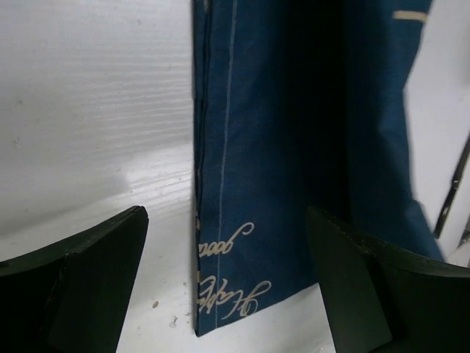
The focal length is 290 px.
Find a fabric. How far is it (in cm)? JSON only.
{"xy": [301, 124], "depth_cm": 20.2}
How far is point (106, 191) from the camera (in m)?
0.15
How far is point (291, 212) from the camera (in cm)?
23.3
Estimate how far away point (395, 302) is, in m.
0.07
